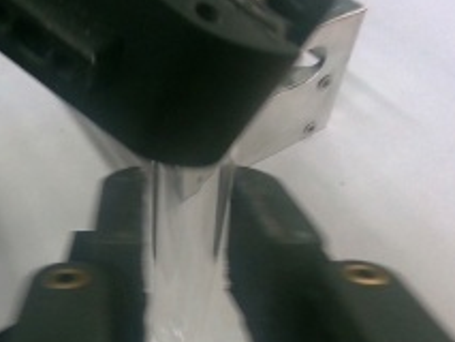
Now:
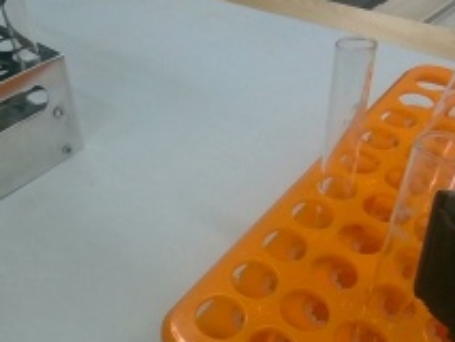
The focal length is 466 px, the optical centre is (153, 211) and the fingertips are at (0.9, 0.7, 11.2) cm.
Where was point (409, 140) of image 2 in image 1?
out of view
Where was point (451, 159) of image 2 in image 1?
out of view
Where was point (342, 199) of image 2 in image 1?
out of view
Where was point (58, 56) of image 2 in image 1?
[359, 10]
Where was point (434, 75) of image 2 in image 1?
out of view
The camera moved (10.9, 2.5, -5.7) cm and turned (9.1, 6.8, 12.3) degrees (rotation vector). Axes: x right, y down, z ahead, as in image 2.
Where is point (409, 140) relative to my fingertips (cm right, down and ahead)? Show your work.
In image 1: out of view, so can't triangulate
Estimated depth ~ 23.3 cm
Right of the camera = (x - centre x) * depth / focal length = (409 - 153) * 23.3 / 466 = 12.8 cm
Down from the camera = (y - centre y) * depth / focal length = (140 - 211) * 23.3 / 466 = -3.5 cm
From the fingertips = (right, down, depth) - fingertips = (12.8, -3.5, 23.3) - (0.9, 0.7, 11.2) = (11.9, -4.2, 12.1) cm
Would the fingertips close on that exact spot? no
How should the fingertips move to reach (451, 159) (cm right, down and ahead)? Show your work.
In image 1: out of view, so can't triangulate
Estimated depth ~ 12.7 cm
Right of the camera = (x - centre x) * depth / focal length = (451 - 153) * 12.7 / 466 = 8.1 cm
Down from the camera = (y - centre y) * depth / focal length = (159 - 211) * 12.7 / 466 = -1.4 cm
From the fingertips = (right, down, depth) - fingertips = (8.1, -1.4, 12.7) - (0.9, 0.7, 11.2) = (7.2, -2.1, 1.5) cm
Would the fingertips close on that exact spot? no
